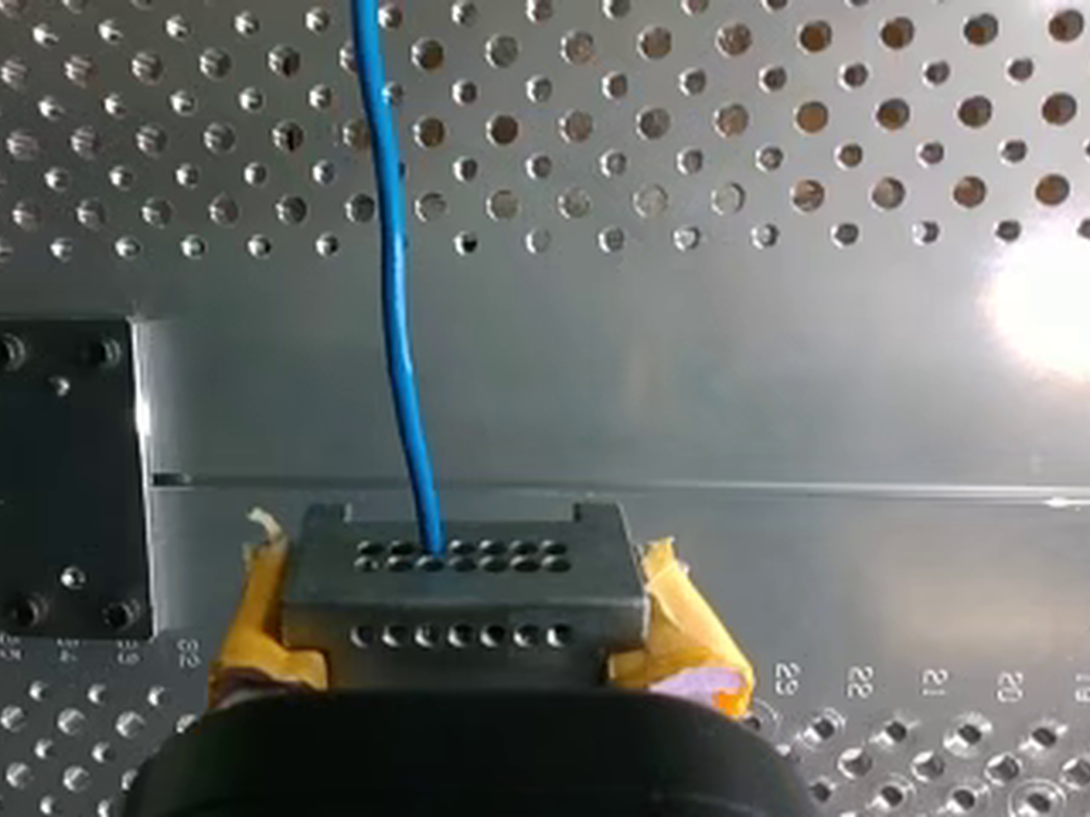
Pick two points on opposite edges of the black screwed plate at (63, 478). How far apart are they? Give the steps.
Physical span ≈ 9.6 cm
Edges: (50, 321), (67, 634)
Span in pixels = sqrt((67 - 50)^2 + (634 - 321)^2) = 313 px
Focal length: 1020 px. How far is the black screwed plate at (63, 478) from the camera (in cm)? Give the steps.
Depth = focal length * physical span / span in pixels = 1020 * 9.6 / 313 = 31.3 cm
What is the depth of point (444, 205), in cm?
28.5
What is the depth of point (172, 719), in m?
0.326
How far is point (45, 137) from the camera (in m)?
0.297
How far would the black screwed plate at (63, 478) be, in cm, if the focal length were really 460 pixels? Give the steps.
Depth = focal length * physical span / span in pixels = 460 * 9.6 / 313 = 14.1 cm
